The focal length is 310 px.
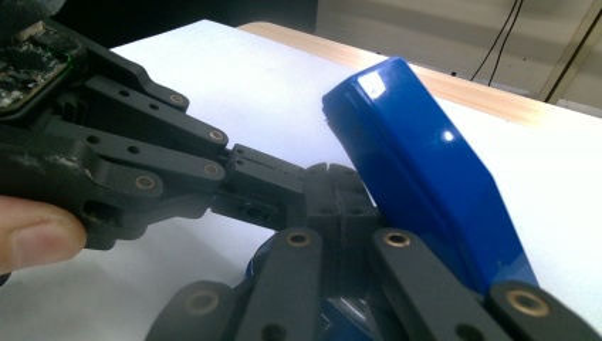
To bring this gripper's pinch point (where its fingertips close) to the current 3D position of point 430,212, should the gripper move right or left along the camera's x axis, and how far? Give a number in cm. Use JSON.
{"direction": "right", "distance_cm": 1.9}

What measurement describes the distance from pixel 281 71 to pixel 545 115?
255 mm

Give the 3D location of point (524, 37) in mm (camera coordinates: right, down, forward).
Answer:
(775, -458, 1059)

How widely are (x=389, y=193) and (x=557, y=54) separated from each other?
52.94 inches

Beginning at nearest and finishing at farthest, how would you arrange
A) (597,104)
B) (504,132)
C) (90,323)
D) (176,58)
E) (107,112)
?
1. (107,112)
2. (90,323)
3. (504,132)
4. (176,58)
5. (597,104)

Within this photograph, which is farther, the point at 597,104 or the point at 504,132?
the point at 597,104

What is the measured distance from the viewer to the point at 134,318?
0.133 metres

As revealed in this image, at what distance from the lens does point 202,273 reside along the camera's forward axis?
14.8 centimetres

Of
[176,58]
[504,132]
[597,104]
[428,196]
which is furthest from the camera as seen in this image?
[597,104]

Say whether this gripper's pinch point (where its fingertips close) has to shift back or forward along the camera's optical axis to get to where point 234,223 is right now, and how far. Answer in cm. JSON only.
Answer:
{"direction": "forward", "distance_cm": 5.8}

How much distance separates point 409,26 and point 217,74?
1.164 m

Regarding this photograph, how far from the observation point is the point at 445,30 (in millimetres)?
1163

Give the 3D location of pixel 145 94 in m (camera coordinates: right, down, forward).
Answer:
(-0.058, -0.028, 0.114)

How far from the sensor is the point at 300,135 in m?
0.230

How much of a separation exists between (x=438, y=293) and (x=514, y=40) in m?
1.356

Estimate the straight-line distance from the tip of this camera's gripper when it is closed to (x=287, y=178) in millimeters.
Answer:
15

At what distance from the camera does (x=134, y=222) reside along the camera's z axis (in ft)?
0.286

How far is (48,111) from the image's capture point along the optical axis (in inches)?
3.52

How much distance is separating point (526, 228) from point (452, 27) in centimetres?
121.0

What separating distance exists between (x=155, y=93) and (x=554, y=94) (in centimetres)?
140.4

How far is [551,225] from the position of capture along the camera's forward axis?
16.8 cm

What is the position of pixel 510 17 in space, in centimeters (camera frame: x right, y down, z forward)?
(70.6, -51.2, 102.9)

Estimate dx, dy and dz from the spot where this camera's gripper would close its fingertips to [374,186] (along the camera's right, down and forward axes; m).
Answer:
(0.009, -0.002, -0.038)

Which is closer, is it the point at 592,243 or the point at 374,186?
the point at 374,186

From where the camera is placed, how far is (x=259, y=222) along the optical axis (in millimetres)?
116

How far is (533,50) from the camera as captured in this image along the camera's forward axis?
41.99 inches

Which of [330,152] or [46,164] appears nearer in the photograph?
[46,164]
